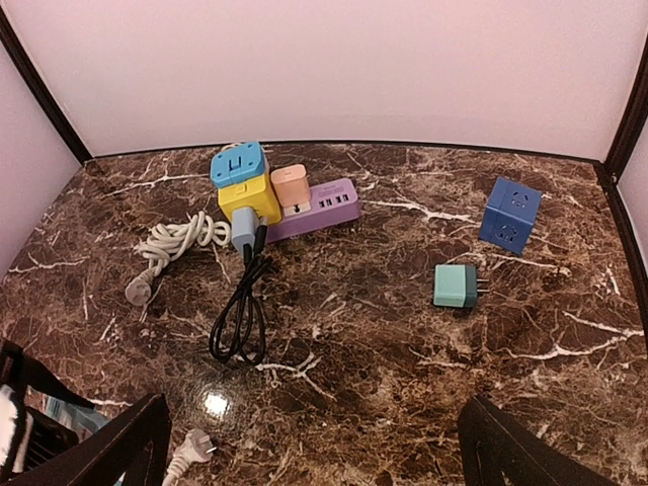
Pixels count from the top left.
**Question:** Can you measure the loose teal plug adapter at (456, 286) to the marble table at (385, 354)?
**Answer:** ~101 mm

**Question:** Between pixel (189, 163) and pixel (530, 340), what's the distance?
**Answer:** ~607 mm

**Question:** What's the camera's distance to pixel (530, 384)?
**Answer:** ~278 mm

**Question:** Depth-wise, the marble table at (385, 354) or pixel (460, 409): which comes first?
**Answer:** pixel (460, 409)

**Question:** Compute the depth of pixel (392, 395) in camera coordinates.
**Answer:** ~306 mm

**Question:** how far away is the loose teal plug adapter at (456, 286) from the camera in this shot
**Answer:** ~335 mm

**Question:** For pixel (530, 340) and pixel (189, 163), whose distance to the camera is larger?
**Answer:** pixel (189, 163)

